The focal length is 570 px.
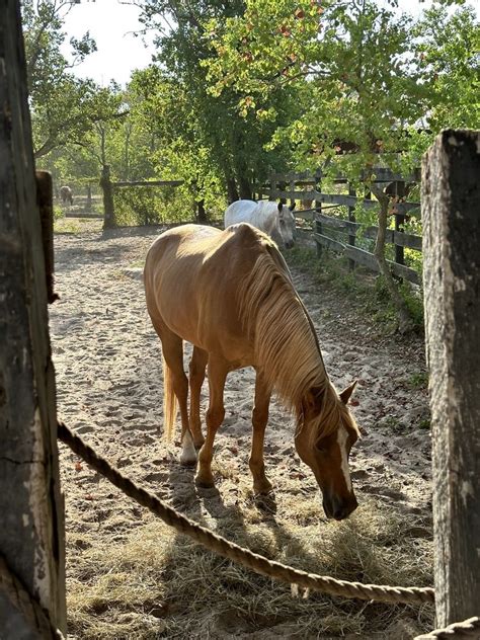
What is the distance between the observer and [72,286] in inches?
396

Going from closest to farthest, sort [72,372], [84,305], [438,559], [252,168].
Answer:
[438,559], [72,372], [84,305], [252,168]

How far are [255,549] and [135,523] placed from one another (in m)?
0.74

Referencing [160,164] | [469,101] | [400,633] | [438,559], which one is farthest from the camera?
[160,164]

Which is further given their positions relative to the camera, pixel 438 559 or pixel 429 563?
pixel 429 563

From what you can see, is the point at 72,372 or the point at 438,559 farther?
the point at 72,372

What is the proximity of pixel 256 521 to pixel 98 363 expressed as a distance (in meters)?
3.26

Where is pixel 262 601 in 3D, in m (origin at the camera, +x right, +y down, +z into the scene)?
(0.10, 1.24, 2.54)

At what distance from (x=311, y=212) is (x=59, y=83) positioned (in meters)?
10.8

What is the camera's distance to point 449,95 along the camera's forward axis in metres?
5.26

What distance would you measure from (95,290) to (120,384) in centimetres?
462

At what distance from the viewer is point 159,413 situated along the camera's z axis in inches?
187

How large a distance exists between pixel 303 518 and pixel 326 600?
0.69 meters

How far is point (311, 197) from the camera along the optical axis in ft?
38.9

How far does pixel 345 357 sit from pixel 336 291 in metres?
2.94

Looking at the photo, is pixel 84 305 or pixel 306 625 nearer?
pixel 306 625

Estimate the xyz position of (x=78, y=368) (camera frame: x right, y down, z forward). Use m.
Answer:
(-1.65, 0.49, 5.85)

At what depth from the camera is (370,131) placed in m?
5.84

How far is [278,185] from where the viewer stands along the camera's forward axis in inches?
580

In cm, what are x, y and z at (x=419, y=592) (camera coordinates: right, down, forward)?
(43, 65, 136)

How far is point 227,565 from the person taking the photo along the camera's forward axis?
9.05 feet

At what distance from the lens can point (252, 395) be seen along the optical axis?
511cm

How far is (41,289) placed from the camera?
2.93 feet
